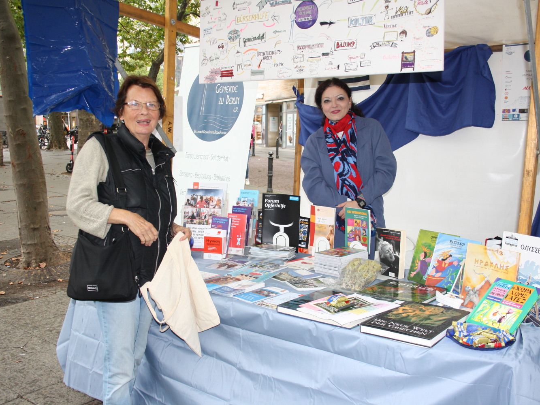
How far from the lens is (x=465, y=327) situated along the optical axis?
1.48 meters

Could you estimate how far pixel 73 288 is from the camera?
170 cm

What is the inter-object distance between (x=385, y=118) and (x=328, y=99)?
179 cm

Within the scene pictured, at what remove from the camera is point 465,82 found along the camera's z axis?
12.8ft

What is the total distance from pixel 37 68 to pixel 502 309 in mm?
2753

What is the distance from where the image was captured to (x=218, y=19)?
9.81ft

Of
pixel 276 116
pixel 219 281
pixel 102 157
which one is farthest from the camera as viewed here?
pixel 276 116

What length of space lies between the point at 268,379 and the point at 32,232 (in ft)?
12.4

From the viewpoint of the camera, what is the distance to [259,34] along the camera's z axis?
2.77 meters

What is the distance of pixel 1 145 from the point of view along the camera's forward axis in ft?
46.0

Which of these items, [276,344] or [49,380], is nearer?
[276,344]

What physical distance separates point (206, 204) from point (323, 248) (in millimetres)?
824

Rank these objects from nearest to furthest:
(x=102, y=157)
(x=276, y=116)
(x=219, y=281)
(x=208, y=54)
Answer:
(x=102, y=157)
(x=219, y=281)
(x=208, y=54)
(x=276, y=116)

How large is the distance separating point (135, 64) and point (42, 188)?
11994 mm

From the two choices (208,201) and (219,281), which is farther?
(208,201)

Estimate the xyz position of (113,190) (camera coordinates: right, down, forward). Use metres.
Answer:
(-0.65, -0.05, 1.74)

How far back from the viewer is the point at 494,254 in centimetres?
174

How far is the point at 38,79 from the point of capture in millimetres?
2557

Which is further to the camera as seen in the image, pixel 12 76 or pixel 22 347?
pixel 12 76

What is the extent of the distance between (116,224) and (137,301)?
36 centimetres

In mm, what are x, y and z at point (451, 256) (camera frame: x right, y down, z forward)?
(863, 256, 1980)

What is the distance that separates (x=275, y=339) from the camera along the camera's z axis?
1.77 m

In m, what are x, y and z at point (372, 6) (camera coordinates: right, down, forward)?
(0.57, -1.08, 2.30)
